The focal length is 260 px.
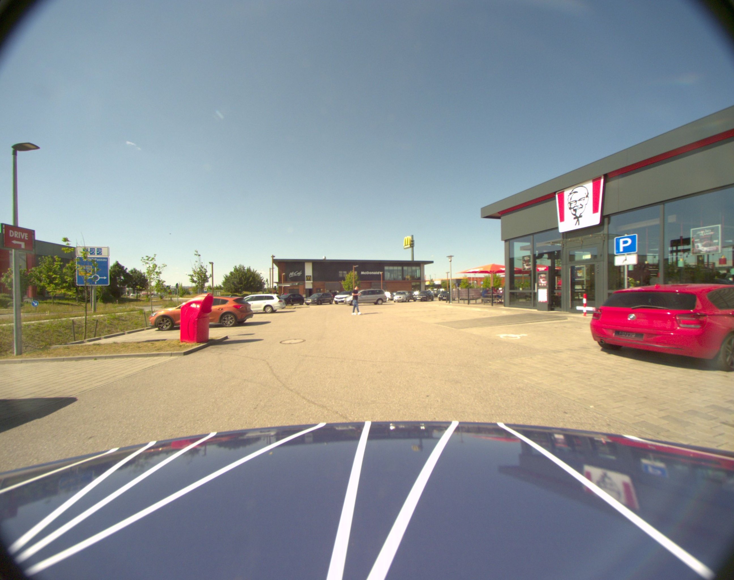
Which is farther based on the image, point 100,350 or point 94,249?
point 94,249

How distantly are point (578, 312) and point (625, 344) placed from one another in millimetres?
8319

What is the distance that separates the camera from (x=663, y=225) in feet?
28.9

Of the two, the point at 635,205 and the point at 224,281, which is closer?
the point at 635,205

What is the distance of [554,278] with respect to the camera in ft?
42.2

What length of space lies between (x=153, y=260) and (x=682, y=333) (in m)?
25.8

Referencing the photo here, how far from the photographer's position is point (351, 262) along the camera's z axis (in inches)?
2530

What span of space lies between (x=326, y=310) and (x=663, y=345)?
19014 mm

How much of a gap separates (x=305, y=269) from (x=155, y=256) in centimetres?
4371

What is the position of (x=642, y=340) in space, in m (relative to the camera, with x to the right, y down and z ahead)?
(4.84, 0.84, 4.56)

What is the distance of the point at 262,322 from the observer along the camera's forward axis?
48.7 feet

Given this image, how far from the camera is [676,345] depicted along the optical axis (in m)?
4.18

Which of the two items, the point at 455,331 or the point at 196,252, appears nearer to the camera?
the point at 455,331

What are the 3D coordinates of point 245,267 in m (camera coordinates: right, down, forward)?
(-21.84, -4.47, 45.62)

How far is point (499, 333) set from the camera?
8680 mm

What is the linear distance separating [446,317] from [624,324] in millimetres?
8835

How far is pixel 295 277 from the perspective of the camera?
6194cm

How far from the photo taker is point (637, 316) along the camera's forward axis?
4688 millimetres

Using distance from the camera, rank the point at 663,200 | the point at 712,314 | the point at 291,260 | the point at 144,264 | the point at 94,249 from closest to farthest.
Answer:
the point at 712,314
the point at 663,200
the point at 144,264
the point at 94,249
the point at 291,260

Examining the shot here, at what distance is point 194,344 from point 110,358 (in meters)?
1.90

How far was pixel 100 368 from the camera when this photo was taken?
6236 millimetres

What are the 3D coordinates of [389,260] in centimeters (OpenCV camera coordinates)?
(542, -840, 6611)

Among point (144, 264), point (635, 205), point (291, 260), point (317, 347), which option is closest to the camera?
point (317, 347)
